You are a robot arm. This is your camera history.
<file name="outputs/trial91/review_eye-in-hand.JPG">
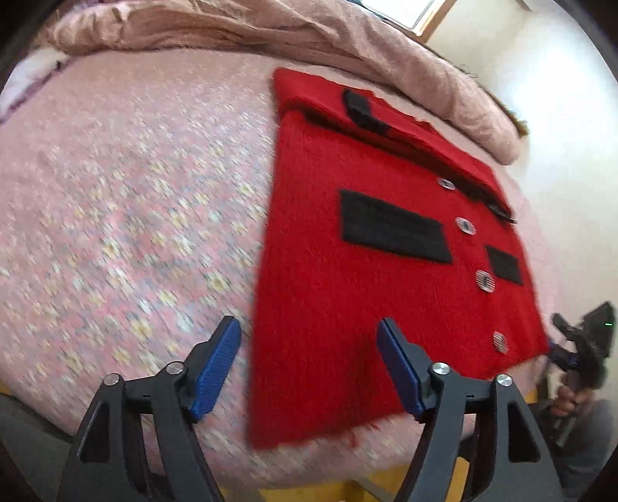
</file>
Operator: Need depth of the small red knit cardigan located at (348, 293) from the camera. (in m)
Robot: about 0.133 m
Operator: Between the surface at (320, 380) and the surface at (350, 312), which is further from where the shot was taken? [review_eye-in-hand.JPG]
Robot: the surface at (350, 312)
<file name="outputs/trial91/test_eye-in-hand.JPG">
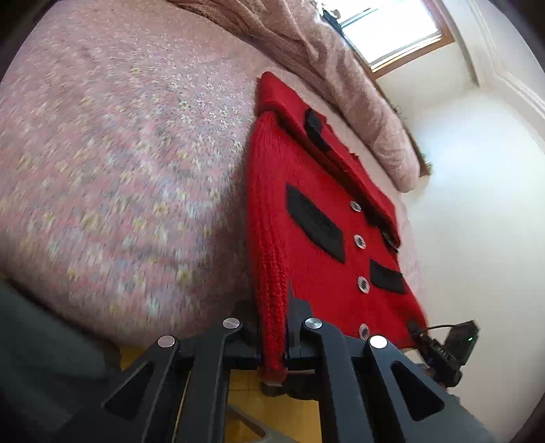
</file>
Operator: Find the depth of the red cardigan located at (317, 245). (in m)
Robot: about 0.211 m
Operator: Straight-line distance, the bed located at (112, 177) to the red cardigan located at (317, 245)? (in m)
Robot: about 0.190 m
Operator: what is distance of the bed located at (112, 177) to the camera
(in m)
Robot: about 0.101 m
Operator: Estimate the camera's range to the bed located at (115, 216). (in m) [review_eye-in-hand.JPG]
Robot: about 0.107 m
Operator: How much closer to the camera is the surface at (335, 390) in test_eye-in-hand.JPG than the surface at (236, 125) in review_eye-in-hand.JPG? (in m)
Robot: 0.140 m
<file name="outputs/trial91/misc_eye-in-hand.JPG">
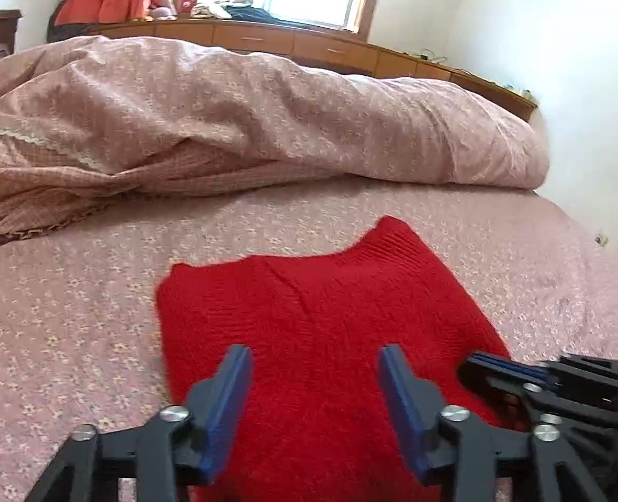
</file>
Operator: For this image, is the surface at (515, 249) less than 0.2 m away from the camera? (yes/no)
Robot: no
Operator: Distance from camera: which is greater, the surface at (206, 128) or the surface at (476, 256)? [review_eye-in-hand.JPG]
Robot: the surface at (476, 256)
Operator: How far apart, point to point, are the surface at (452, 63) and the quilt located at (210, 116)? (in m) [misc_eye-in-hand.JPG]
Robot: about 2.695 m
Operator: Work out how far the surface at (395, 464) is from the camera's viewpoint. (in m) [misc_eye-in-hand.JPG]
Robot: about 0.116 m
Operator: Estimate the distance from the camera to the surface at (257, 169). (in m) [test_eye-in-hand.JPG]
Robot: about 0.158 m
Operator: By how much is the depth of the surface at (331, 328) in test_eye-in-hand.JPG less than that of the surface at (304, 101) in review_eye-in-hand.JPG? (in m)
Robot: 0.130 m
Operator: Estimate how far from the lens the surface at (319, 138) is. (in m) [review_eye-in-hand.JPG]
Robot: about 0.198 m
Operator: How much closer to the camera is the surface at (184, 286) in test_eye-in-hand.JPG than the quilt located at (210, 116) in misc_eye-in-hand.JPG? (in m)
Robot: 0.225 m
